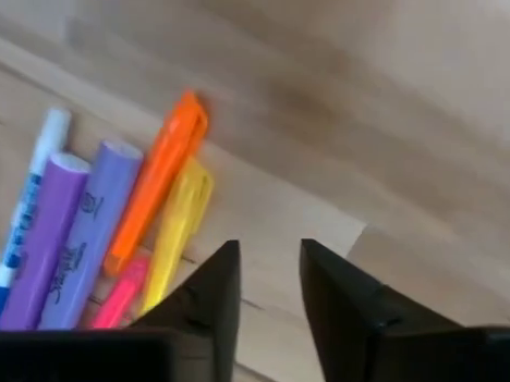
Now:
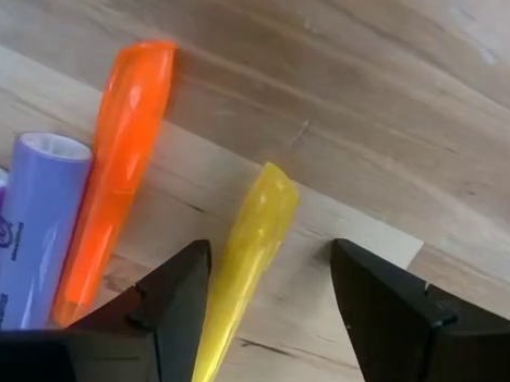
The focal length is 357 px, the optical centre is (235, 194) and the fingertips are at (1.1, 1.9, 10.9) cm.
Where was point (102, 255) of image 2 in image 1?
[141, 227]
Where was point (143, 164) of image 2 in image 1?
[176, 169]
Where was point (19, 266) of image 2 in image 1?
[94, 225]
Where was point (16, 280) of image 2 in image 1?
[91, 234]
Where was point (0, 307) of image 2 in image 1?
[80, 250]
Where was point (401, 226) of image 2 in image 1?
[350, 212]
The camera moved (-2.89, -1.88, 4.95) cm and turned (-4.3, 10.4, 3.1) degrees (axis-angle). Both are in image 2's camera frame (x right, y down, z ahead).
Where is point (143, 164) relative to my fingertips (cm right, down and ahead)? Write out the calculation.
Same point in image 1: (176, 169)
Lens distortion: small
With the camera's turn undone = (176, 169) rotated by (4.3, -10.4, -3.1) degrees = (104, 145)
Disparity in x = 104 − 143 = -39 px
Pixels from centre = 104 − 235 = -131 px
Depth = (focal length × move right − pixels from centre × move ahead) / disparity = (357 × (-2.89) − (-131) × 4.95) / (-39) = (-1031.73 − (-648.45)) / (-39) = -383.28 / (-39) = 9.8 cm
Right of the camera = (x − centre x) × depth / focal length = (143 − 235) × 9.8 / 357 = -2.5 cm
Down from the camera = (y − centre y) × depth / focal length = (164 − 194) × 9.8 / 357 = -0.8 cm
Offset = (right, down, depth) − fingertips = (-2.5, -0.8, 9.8) − (1.1, 1.9, 10.9) = (-3.6, -2.7, -1.1) cm
Between the fingers? no
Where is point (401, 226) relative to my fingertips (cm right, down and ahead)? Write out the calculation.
Same point in image 1: (350, 212)
Lens distortion: small
With the camera's turn undone = (350, 212) rotated by (4.3, -10.4, -3.1) degrees = (282, 181)
Disparity in x = 282 − 401 = -119 px
Pixels from centre = 282 − 235 = 47 px
Depth = (focal length × move right − pixels from centre × move ahead) / disparity = (357 × (-2.89) − 47 × 4.95) / (-119) = (-1031.73 − 232.65) / (-119) = -1264.38 / (-119) = 10.6 cm
Right of the camera = (x − centre x) × depth / focal length = (401 − 235) × 10.6 / 357 = 4.9 cm
Down from the camera = (y − centre y) × depth / focal length = (226 − 194) × 10.6 / 357 = 1.0 cm
Offset = (right, down, depth) − fingertips = (4.9, 1.0, 10.6) − (1.1, 1.9, 10.9) = (3.8, -0.9, -0.3) cm
Between the fingers? maybe
